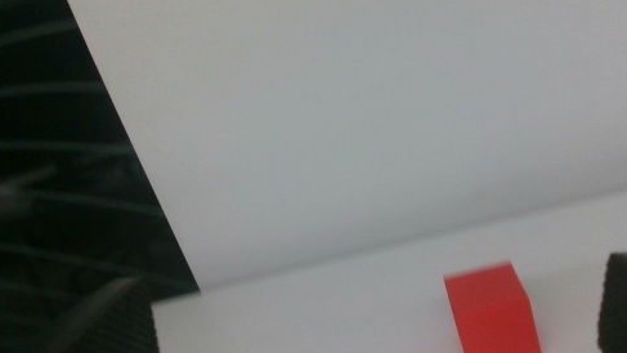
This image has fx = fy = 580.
The spot at (x=533, y=111) is at a depth of 0.564 m.
Seen from the camera, the red cube located at (x=495, y=316) lies at a depth of 0.373 m.
Measured point to point, the spot at (x=533, y=111) and the red cube located at (x=495, y=316) are 0.266 m apart.
